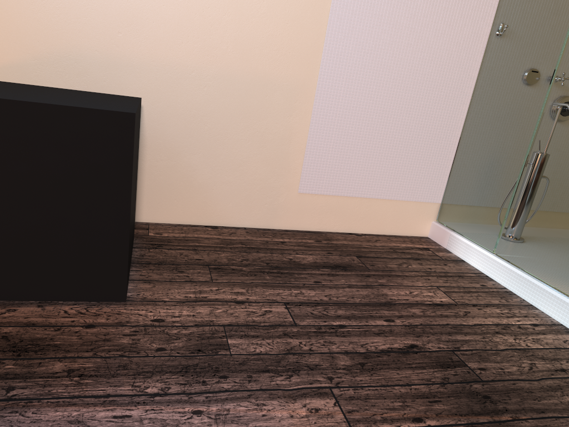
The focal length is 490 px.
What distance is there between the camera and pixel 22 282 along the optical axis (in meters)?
1.90

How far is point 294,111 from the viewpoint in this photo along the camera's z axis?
303cm

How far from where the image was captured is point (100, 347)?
1706 millimetres

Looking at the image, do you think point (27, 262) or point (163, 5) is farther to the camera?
point (163, 5)

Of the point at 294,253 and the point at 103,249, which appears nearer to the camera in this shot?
the point at 103,249

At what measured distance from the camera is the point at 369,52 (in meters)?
3.01

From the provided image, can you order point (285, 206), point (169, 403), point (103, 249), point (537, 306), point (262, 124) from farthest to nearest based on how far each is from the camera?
point (285, 206) → point (262, 124) → point (537, 306) → point (103, 249) → point (169, 403)

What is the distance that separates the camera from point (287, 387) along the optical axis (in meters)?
1.64

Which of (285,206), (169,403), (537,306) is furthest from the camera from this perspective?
(285,206)

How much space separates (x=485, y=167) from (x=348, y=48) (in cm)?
112

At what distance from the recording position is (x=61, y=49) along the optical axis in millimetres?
2620

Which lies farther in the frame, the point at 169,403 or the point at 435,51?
the point at 435,51

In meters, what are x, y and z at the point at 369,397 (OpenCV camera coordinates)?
(0.29, 0.55, 1.65)

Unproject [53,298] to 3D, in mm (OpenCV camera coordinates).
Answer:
(-919, 258, 1955)

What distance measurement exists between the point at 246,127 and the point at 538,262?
1809 millimetres

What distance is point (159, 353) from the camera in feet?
5.63

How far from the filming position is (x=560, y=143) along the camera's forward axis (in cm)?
252

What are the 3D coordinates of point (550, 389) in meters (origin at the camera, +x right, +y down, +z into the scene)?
(0.99, 0.58, 1.84)

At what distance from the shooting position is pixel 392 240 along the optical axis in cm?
339

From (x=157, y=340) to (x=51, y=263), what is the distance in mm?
524

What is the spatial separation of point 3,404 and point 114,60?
194 centimetres

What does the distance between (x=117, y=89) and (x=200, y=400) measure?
193 cm

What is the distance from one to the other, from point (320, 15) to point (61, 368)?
2336 millimetres
